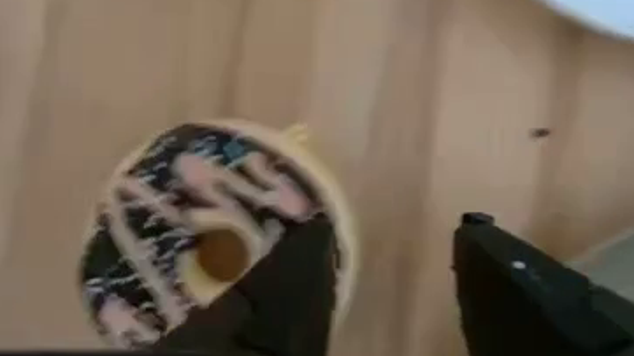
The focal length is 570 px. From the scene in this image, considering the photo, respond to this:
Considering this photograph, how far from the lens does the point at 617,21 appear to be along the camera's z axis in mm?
174

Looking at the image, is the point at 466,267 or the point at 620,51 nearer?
the point at 466,267

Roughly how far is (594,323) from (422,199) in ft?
0.43

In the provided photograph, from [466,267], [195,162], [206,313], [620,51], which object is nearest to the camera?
[206,313]

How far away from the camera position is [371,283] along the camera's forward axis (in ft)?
0.63

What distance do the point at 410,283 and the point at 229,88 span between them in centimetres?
9.0

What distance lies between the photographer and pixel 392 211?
19.3cm

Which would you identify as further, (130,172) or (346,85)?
(346,85)

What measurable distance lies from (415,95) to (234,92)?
6.2cm

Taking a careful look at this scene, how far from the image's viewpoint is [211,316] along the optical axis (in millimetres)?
67

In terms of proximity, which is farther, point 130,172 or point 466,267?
point 130,172

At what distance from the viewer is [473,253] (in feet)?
0.29

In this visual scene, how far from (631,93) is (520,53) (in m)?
0.04

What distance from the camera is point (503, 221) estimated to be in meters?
0.19

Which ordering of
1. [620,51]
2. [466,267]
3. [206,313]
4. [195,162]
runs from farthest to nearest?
[620,51], [195,162], [466,267], [206,313]

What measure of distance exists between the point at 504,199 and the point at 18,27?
17.6 centimetres

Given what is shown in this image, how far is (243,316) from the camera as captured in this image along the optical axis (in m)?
0.07

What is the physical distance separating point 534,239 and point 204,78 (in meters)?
0.12

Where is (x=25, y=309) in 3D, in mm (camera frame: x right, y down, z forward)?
(-96, 43, 193)

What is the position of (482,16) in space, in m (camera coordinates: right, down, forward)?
(0.058, -0.056, 0.192)

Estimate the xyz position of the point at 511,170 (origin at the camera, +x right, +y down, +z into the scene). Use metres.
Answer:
(0.067, -0.002, 0.192)

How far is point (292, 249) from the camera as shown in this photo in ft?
0.28

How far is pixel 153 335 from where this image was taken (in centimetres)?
16.6
